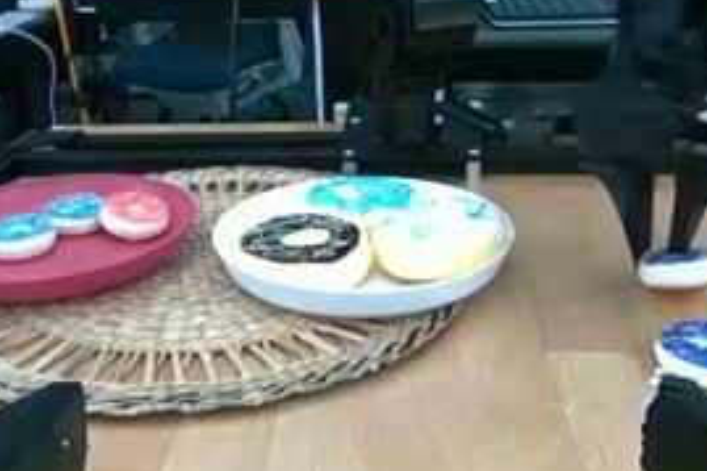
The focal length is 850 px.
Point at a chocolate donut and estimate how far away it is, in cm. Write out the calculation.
Position in the image: (269, 243)
Edges: (240, 239), (361, 239)
Apparent span = 361 - 240 = 121 px
Physical span ≈ 7.7 cm
Distance from the camera = focal length * physical span / apparent span = 850 * 7.7 / 121 = 54.1 cm
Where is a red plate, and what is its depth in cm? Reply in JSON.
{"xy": [93, 261], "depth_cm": 57.4}
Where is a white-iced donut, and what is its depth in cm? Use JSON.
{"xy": [17, 238], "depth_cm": 58.0}
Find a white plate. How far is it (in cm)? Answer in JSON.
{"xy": [379, 301], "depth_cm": 48.3}
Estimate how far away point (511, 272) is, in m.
0.570
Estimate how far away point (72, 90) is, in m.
2.069
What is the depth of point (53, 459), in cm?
9.2
